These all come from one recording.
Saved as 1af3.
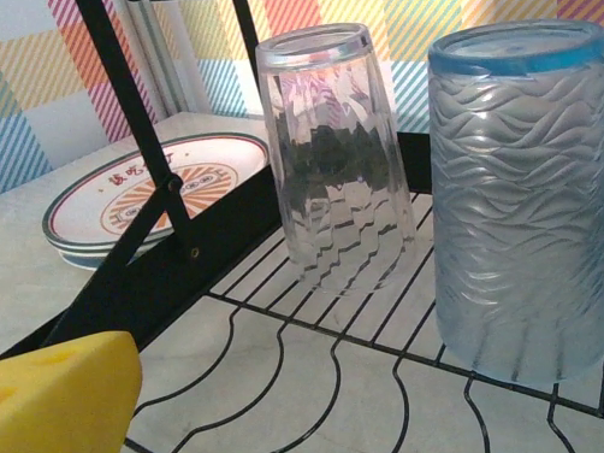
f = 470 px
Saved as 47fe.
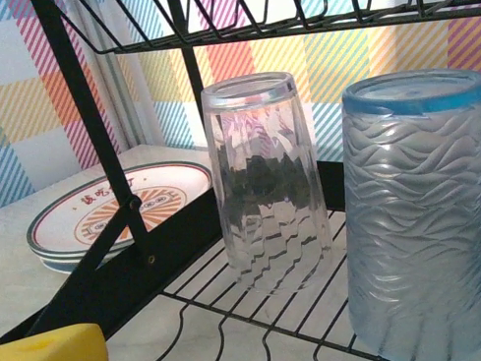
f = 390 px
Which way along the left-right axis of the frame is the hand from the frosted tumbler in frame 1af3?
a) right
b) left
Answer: b)
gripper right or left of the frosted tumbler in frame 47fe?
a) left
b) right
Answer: a)
